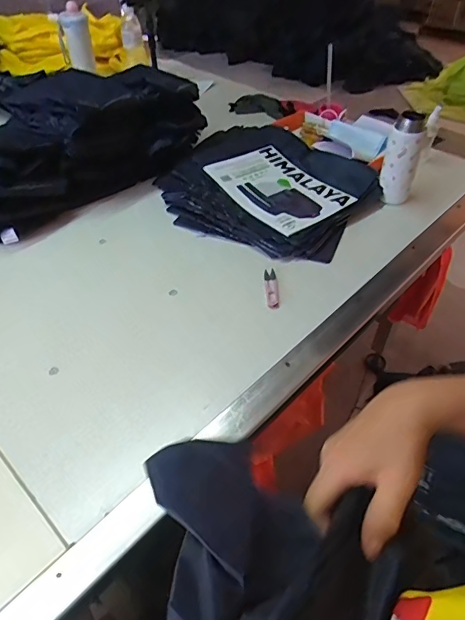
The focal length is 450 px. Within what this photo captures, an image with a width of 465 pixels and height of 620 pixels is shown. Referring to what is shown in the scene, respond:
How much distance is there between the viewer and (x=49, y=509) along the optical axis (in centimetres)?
54.8

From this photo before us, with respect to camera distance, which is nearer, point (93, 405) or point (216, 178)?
point (93, 405)

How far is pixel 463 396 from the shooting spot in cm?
32.3

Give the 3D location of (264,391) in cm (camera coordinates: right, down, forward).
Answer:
(4.8, 12.1, 66.7)

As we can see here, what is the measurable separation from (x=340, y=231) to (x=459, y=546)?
68.0 centimetres

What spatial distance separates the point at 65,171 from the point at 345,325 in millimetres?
649

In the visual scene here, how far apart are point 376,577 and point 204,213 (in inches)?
30.38

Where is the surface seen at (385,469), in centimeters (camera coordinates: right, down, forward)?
(10.8, 11.3, 31.6)

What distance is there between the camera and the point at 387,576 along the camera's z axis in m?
0.30

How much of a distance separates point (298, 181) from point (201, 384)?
0.57 meters

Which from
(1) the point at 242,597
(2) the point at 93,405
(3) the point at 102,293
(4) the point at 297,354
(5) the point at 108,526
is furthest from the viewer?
(3) the point at 102,293

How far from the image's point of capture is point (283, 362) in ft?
2.28

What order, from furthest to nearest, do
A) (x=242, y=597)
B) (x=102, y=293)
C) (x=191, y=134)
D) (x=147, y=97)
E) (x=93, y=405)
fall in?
1. (x=191, y=134)
2. (x=147, y=97)
3. (x=102, y=293)
4. (x=93, y=405)
5. (x=242, y=597)

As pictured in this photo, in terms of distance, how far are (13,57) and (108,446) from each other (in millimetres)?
1591

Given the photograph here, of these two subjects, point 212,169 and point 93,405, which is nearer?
point 93,405

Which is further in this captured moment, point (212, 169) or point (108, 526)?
point (212, 169)

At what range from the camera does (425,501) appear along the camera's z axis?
97.7cm

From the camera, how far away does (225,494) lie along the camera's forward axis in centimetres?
33.2

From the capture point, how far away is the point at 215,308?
0.80 meters

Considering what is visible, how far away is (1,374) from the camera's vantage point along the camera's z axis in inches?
26.97

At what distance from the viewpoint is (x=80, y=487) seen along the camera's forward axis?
0.57 meters

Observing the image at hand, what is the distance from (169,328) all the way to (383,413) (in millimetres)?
490

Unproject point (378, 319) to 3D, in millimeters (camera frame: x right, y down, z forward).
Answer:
(521, 34, 1607)
